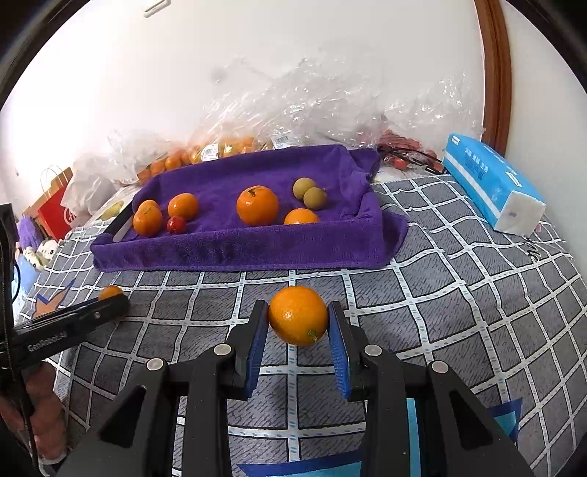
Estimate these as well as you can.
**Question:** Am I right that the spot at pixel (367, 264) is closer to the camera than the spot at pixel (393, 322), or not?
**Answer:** No.

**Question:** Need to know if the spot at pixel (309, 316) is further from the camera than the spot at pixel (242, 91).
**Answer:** No.

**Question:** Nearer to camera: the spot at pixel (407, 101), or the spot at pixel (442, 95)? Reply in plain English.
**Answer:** the spot at pixel (442, 95)

